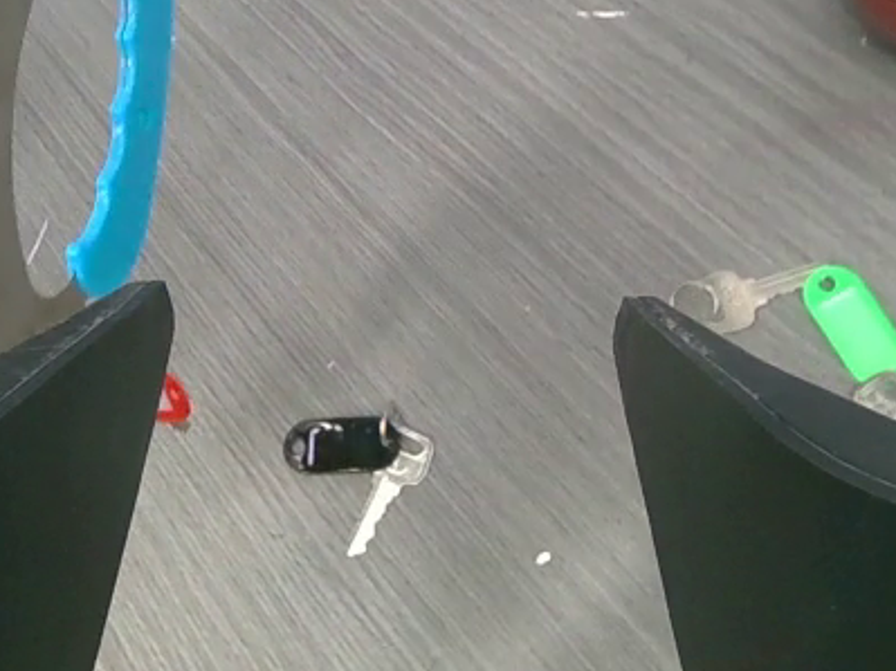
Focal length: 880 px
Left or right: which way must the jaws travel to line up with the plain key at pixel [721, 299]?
right
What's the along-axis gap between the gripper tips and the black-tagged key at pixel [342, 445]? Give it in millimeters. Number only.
71
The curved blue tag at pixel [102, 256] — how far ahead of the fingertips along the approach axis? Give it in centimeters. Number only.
5.4
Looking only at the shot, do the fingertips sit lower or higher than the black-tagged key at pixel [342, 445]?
higher
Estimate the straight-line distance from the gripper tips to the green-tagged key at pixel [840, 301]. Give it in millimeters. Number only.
242
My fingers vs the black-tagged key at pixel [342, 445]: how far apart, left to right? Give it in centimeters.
2.2 left
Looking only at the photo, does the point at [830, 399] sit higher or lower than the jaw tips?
lower
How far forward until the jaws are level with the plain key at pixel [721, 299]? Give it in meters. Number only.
0.110
